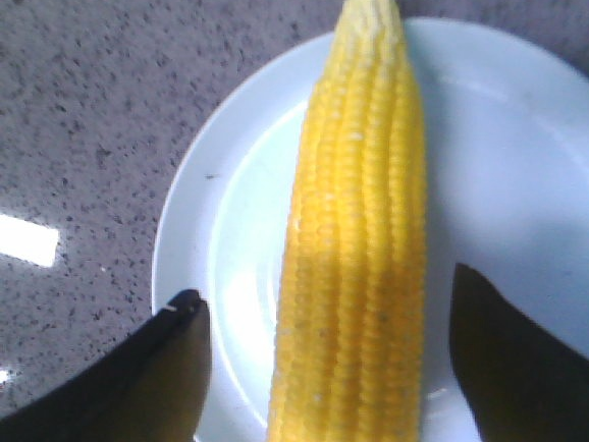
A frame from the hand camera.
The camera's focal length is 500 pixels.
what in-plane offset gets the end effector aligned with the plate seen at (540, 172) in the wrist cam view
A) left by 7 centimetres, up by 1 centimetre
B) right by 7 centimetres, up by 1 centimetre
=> B
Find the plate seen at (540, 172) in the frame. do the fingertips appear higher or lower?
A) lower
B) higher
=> A
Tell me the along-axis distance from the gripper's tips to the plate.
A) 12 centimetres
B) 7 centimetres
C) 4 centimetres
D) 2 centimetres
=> B
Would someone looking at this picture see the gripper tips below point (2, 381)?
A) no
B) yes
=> A
